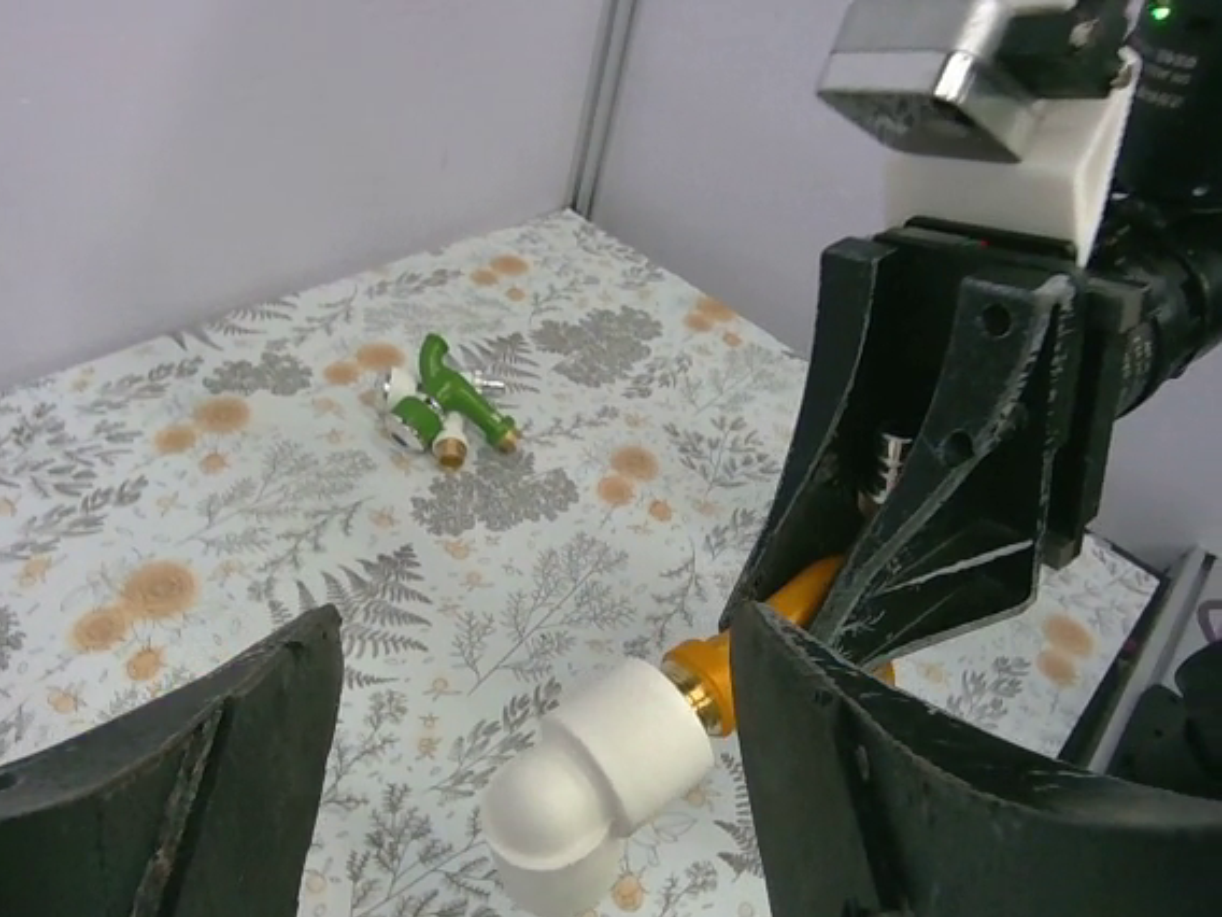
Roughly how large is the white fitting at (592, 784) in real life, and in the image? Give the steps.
Physical size ≈ 6.6 cm
Opposite edges: (506, 887), (676, 687)
Size in pixels = √((676 − 506)² + (887 − 687)²) = 262 px
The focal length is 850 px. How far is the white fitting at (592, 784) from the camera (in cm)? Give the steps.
Distance = focal length × physical size ÷ size in pixels = 850 × 6.6 ÷ 262 = 21.4 cm
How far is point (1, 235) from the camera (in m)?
0.568
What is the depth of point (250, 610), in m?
0.529
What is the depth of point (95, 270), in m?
0.633
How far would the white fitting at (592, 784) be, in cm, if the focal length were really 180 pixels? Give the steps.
Distance = focal length × physical size ÷ size in pixels = 180 × 6.6 ÷ 262 = 4.5 cm
